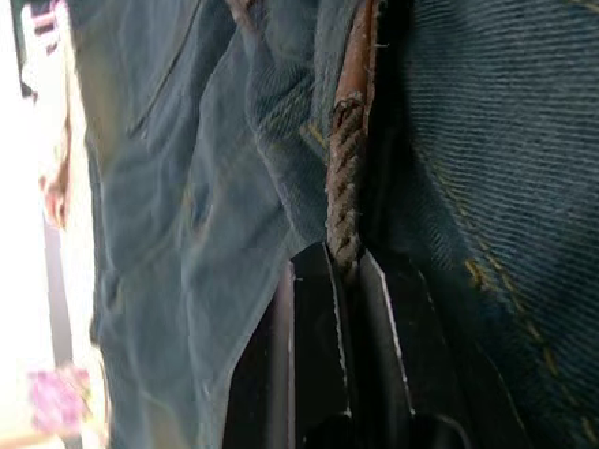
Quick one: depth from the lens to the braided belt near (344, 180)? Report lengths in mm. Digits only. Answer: 89
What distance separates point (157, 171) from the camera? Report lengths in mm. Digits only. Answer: 252
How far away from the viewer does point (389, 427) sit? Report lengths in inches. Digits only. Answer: 2.5
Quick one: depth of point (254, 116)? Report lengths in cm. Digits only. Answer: 12.7
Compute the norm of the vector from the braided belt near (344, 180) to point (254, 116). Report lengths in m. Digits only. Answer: 0.046
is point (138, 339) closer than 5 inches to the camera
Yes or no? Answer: No.
